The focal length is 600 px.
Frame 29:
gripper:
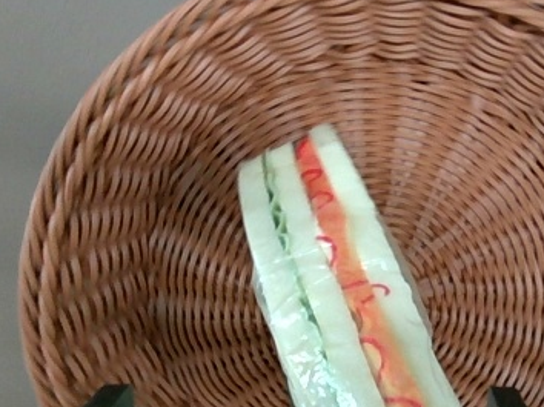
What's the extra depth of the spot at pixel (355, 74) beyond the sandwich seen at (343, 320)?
around 6.8 cm
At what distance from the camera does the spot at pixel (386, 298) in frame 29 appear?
around 20.1 cm
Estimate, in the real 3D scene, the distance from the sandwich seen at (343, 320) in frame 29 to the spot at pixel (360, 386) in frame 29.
around 2.4 cm
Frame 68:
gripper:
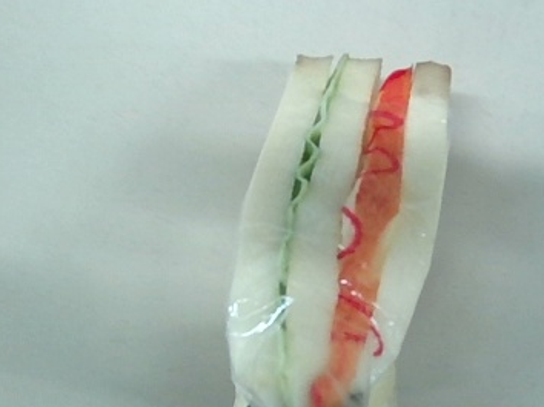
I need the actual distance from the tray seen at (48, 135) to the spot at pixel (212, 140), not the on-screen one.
around 6.1 cm
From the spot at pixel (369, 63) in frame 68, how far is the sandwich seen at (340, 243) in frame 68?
around 4.9 cm
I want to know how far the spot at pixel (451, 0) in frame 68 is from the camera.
around 20.8 cm
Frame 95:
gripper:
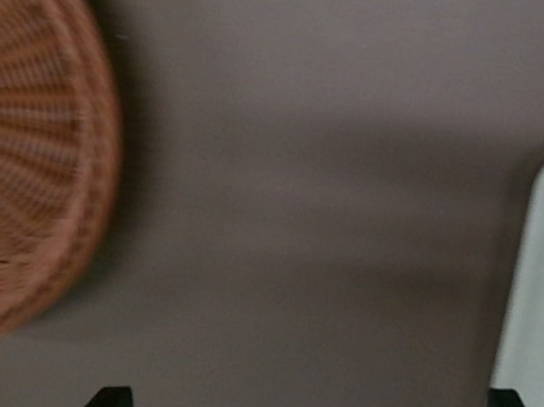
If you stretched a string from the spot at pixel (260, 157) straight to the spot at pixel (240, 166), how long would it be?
around 1.4 cm
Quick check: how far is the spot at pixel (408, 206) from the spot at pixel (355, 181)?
around 3.5 cm
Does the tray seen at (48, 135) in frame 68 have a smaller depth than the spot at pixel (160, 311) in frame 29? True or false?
true
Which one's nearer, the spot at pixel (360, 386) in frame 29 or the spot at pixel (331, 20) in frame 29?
the spot at pixel (360, 386) in frame 29
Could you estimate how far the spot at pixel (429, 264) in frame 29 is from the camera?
around 27.7 cm
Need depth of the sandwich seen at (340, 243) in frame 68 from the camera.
around 12.9 cm
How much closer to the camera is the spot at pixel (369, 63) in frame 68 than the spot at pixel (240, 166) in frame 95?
22.9 cm
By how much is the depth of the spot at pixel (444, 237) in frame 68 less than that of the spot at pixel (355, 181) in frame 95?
13.3 cm
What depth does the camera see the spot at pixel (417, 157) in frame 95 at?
around 34.9 cm
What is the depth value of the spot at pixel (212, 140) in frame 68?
around 23.0 cm
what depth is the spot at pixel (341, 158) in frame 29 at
around 24.4 cm
